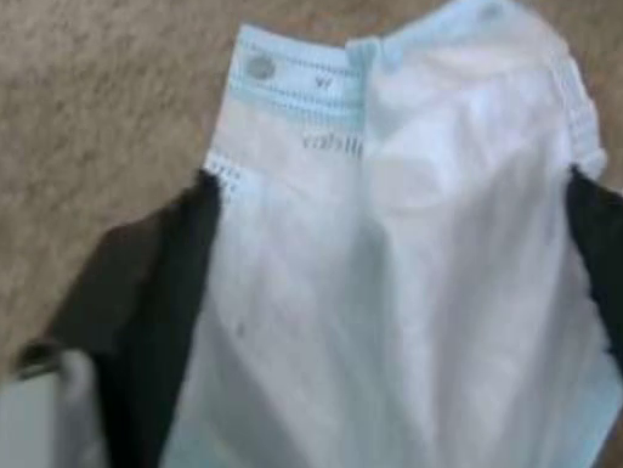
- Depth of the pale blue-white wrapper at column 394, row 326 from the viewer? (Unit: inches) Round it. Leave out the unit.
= 4
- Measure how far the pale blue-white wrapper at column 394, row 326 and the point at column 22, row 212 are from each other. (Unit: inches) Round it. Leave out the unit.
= 4
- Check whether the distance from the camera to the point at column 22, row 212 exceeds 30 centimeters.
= No.
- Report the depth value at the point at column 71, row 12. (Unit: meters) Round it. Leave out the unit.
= 0.19
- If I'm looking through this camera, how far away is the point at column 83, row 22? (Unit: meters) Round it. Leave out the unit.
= 0.19
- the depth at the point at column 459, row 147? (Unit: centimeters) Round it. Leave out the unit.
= 12
